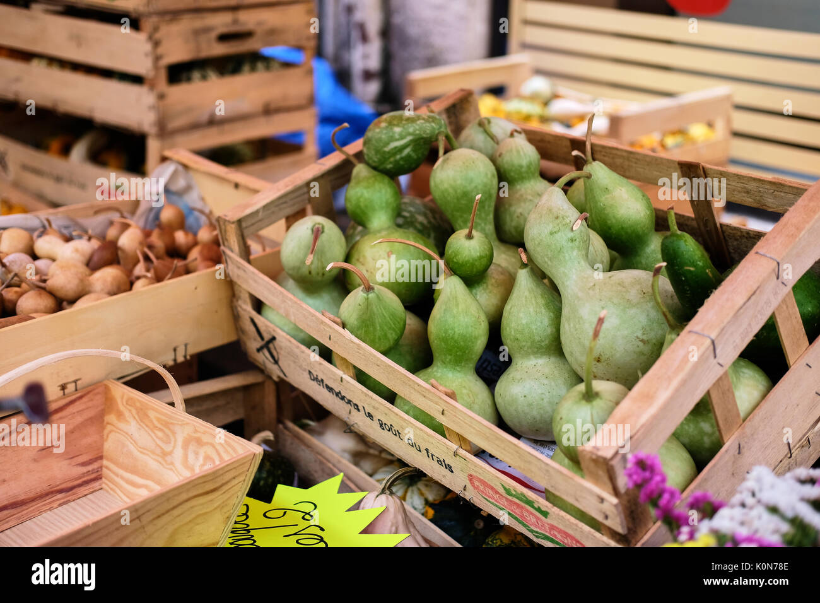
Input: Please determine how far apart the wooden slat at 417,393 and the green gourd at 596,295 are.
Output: 0.179 meters
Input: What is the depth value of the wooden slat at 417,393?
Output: 0.978 meters
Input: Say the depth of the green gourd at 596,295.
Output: 0.976 meters
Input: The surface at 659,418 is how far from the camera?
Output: 0.832 meters
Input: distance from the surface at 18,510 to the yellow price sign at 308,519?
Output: 0.267 meters
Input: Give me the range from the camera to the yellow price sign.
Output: 1.040 meters
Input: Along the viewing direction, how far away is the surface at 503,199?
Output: 1.175 meters
